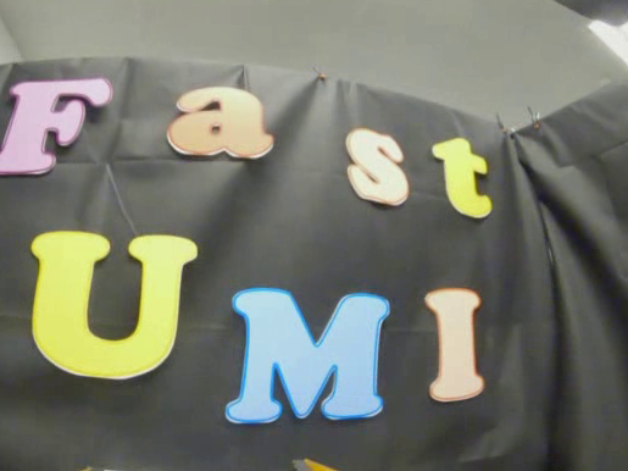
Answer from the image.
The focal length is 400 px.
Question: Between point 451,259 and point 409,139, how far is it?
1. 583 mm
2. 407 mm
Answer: 2

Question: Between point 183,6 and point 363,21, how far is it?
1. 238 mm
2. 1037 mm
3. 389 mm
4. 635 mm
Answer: 2

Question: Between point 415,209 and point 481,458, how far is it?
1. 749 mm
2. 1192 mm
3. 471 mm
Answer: 1

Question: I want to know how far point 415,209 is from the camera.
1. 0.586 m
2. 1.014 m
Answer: 2

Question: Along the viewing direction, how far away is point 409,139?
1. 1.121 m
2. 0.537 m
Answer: 1

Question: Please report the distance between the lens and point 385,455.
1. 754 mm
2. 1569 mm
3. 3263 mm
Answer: 1

